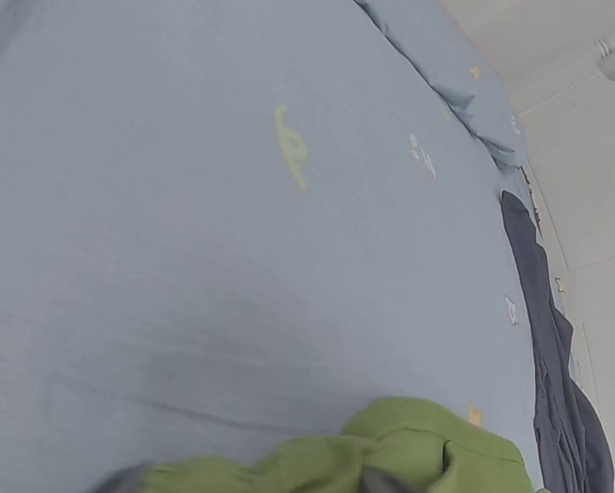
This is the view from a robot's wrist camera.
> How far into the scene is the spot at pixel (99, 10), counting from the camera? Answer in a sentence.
From the viewpoint of this photo, the spot at pixel (99, 10) is 5.1 in away.
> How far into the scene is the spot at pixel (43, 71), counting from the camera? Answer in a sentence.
From the viewpoint of this photo, the spot at pixel (43, 71) is 4.0 in away.
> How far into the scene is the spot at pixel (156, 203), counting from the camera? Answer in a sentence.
From the viewpoint of this photo, the spot at pixel (156, 203) is 4.7 in away.
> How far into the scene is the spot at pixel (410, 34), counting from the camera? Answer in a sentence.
From the viewpoint of this photo, the spot at pixel (410, 34) is 19.3 in away.
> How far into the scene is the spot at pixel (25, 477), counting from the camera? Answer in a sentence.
From the viewpoint of this photo, the spot at pixel (25, 477) is 2.4 in away.
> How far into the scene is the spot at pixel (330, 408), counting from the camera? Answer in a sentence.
From the viewpoint of this photo, the spot at pixel (330, 408) is 5.7 in away.
